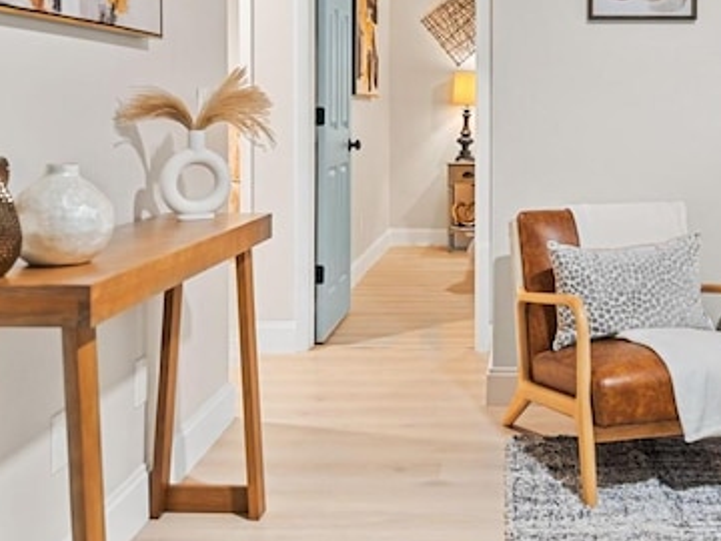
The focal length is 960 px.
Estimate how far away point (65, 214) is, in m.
1.775
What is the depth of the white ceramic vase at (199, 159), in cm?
258.4
